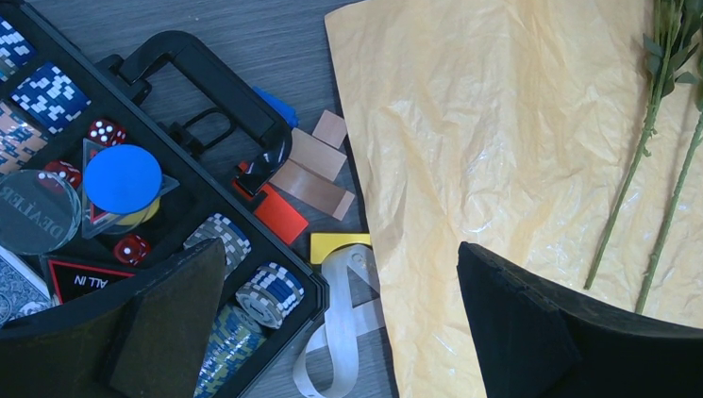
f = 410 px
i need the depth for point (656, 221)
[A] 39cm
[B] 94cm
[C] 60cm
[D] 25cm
[A]
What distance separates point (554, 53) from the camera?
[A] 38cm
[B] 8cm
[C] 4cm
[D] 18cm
[A]
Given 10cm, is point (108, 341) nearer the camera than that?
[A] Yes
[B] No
[A]
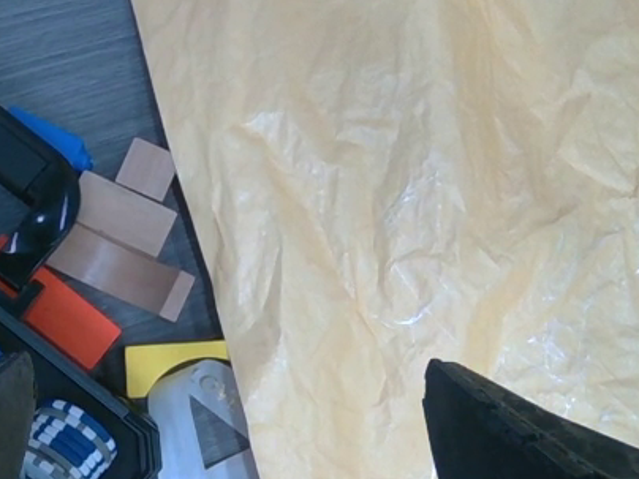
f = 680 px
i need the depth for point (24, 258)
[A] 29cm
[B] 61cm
[A]
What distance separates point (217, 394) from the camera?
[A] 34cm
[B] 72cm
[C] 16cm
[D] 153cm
[A]
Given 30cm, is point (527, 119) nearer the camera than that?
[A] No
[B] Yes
[A]
